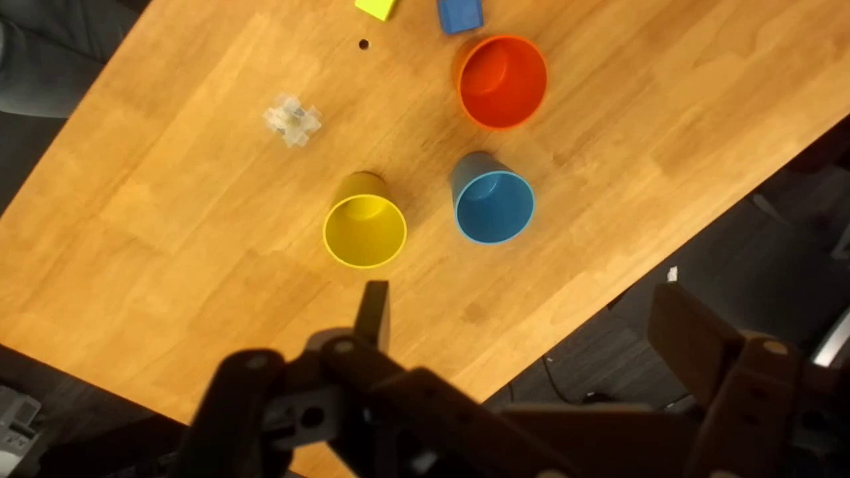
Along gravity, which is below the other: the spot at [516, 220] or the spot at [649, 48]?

spot at [649, 48]

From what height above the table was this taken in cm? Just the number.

48.6

